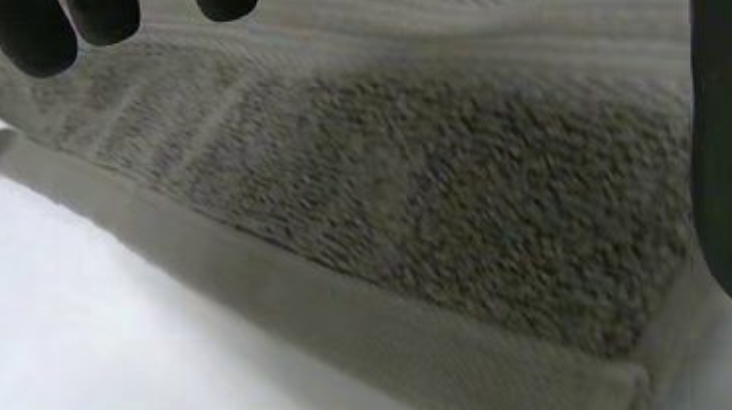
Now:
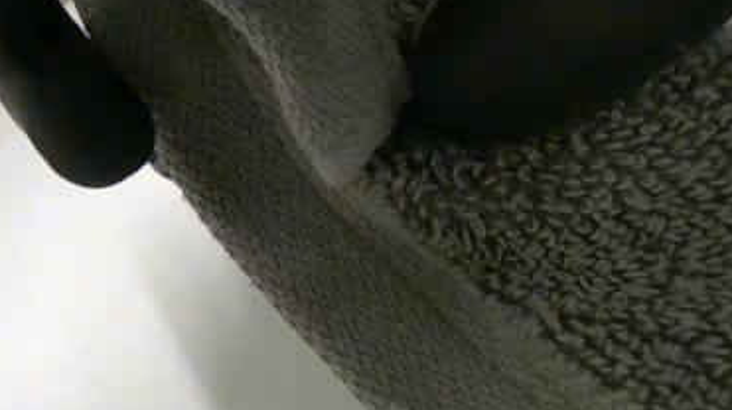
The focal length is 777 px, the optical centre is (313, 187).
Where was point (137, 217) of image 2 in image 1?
out of view
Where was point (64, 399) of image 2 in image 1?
out of view
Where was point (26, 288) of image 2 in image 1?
out of view
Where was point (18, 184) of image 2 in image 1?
out of view
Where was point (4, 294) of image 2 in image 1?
out of view
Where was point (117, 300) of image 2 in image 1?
out of view
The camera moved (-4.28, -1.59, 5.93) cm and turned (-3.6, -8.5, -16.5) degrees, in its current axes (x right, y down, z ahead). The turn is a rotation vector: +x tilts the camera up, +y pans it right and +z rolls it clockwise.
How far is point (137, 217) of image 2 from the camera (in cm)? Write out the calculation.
Match in image 1: out of view, so can't triangulate
Depth by eye: about 27.5 cm
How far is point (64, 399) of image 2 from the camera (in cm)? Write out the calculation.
Match in image 1: out of view, so can't triangulate
Depth by eye: about 22.7 cm
